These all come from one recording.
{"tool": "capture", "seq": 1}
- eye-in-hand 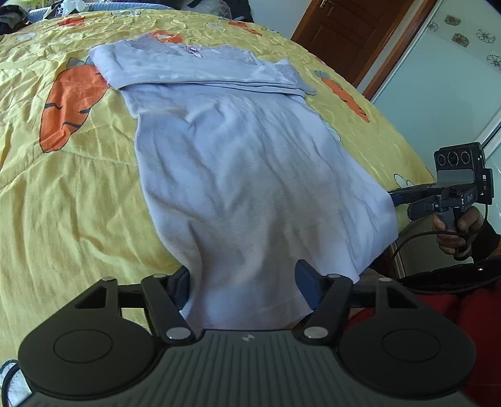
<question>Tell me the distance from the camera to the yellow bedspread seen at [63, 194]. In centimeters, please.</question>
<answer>14.2</answer>
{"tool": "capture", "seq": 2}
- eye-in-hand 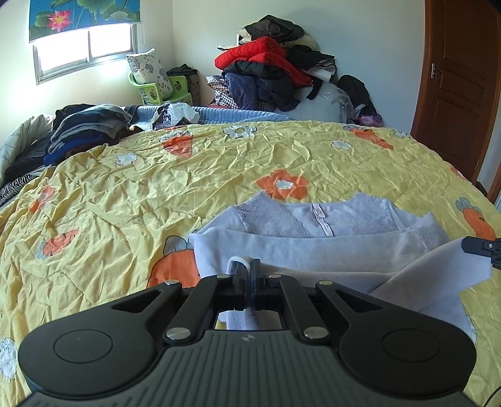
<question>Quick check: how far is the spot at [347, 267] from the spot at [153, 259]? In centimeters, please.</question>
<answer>24.5</answer>
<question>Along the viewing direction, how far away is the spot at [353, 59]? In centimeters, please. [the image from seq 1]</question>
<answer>192.4</answer>
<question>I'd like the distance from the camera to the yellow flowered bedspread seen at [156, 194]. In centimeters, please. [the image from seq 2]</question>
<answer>39.6</answer>
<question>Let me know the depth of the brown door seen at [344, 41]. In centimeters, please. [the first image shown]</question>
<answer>176.3</answer>
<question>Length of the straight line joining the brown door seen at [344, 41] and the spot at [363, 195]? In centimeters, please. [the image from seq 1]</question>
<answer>238.2</answer>
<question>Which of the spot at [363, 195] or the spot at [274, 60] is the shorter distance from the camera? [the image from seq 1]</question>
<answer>spot at [363, 195]</answer>
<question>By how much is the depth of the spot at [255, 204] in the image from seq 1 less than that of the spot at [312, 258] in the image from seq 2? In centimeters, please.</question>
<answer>7.9</answer>
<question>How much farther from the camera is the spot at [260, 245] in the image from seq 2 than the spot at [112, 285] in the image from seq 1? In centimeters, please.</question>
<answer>20.9</answer>
